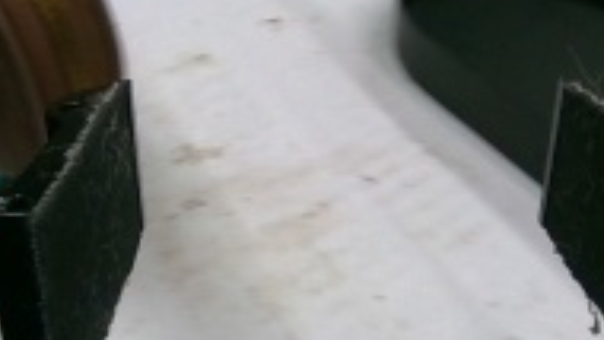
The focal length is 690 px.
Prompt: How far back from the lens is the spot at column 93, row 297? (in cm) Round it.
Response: Roughly 8 cm from the viewpoint.

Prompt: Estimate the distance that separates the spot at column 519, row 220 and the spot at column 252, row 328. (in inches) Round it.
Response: ~4 in

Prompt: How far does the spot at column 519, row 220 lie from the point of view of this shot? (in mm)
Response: Around 260 mm.

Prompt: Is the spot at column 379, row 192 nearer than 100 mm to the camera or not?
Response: No

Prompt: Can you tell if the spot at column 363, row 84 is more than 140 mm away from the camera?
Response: Yes

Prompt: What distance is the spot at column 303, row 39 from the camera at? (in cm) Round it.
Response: Roughly 36 cm from the viewpoint.

